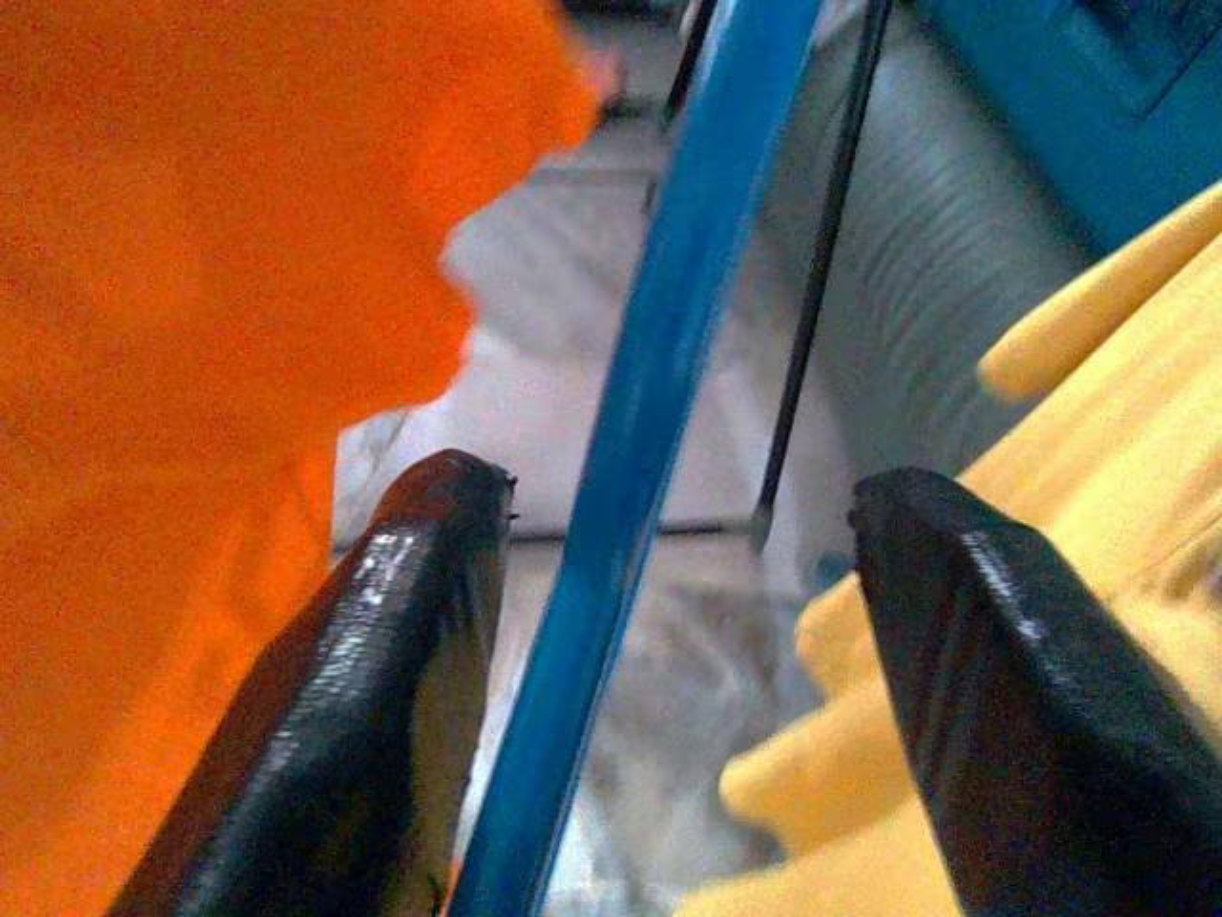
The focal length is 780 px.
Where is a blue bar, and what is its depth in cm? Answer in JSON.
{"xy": [745, 94], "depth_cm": 8.5}
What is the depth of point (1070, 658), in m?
0.061
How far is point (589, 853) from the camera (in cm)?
72.9
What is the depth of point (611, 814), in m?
0.747
